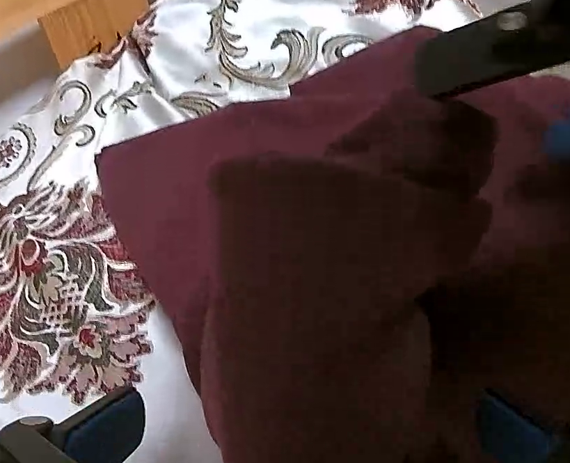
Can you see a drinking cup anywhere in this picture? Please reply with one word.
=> No
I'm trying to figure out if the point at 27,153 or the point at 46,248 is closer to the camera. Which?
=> the point at 46,248
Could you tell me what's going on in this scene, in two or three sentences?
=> A piece of dark maroon fabric lies bunched and folded on a white cloth decorated with red and grey floral swirls. Dark, blurry parts of a gripper reach in from the edges of the view. A bit of light brown wood shows at the top left.
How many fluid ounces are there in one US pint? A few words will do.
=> 16 US fluid ounces
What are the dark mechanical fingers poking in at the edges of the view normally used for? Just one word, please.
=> Gripping
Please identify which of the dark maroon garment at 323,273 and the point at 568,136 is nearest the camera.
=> the dark maroon garment at 323,273
